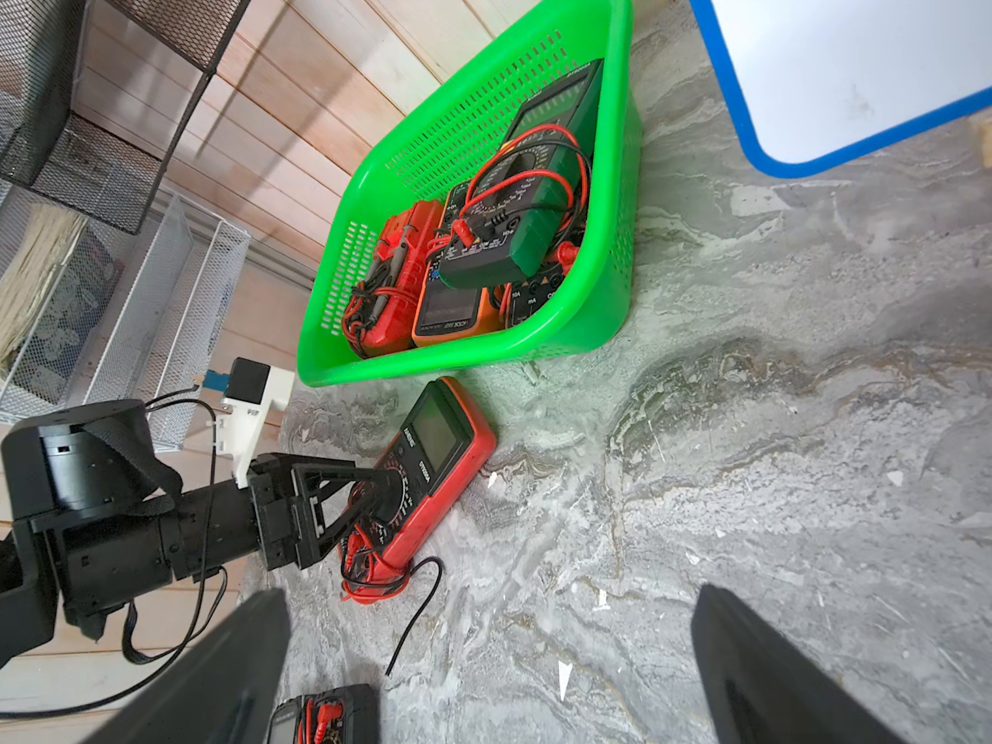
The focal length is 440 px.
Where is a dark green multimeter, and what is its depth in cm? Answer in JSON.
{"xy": [516, 217], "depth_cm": 26.6}
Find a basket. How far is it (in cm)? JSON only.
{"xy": [578, 27], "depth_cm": 33.7}
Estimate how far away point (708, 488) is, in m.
0.243
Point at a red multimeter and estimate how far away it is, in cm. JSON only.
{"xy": [443, 446], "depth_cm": 36.3}
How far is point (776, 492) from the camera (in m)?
0.220
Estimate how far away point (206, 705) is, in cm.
6.4
